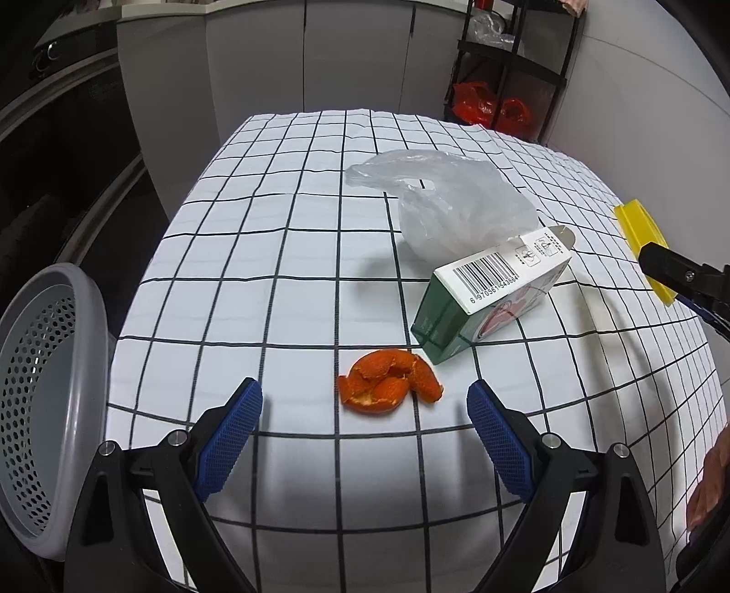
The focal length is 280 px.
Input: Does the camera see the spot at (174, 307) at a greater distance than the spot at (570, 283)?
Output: No.
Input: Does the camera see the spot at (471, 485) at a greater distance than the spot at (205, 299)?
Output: No.
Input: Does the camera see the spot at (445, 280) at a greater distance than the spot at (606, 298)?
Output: No.
